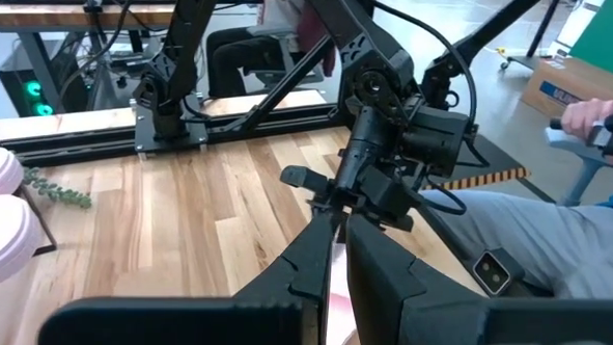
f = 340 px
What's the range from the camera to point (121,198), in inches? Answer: approximately 21.1 inches
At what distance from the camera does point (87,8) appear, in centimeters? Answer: approximately 135.7 centimeters
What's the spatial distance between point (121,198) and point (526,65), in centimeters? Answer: approximately 425.7 centimeters
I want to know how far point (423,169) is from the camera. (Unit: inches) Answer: approximately 15.4 inches
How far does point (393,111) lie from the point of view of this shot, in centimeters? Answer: approximately 38.4 centimeters
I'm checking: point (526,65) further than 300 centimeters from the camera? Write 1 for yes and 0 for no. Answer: 1
